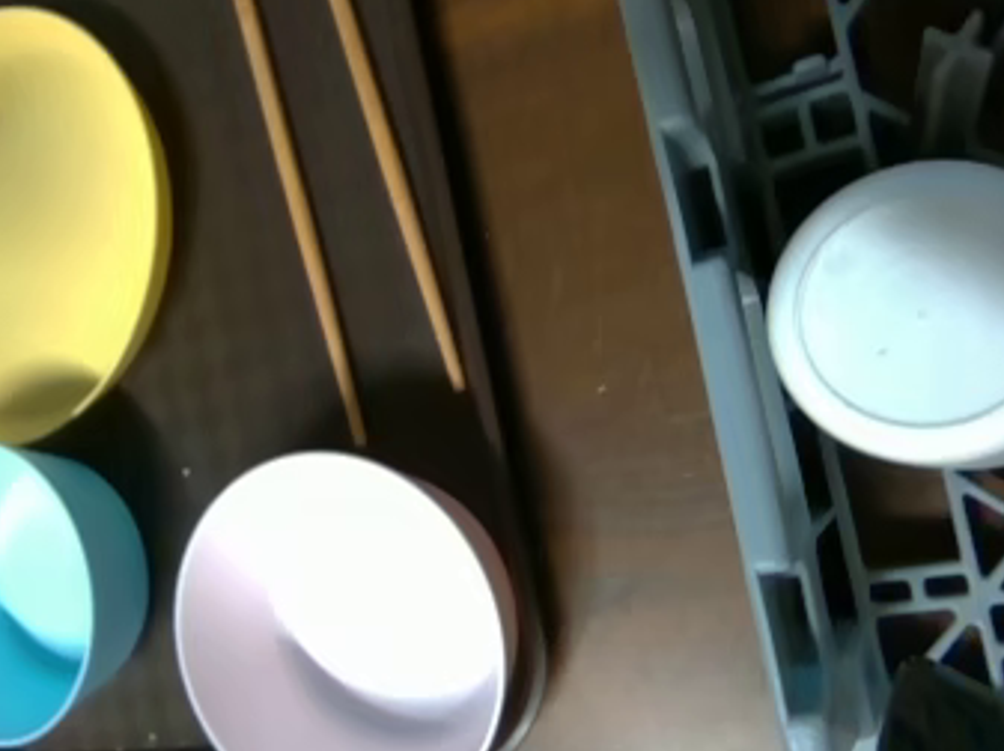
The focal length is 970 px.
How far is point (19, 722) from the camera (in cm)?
38.9
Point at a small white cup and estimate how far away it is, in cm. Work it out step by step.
Pixel: (951, 311)
Edge pixels: (953, 162), (953, 469)
Size in pixels = 469 - 162 = 307 px
Real size ≈ 6.0 cm
Depth = focal length × real size / size in pixels = 970 × 6.0 / 307 = 19.0 cm
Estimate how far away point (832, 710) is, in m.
0.205
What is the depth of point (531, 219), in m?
0.319
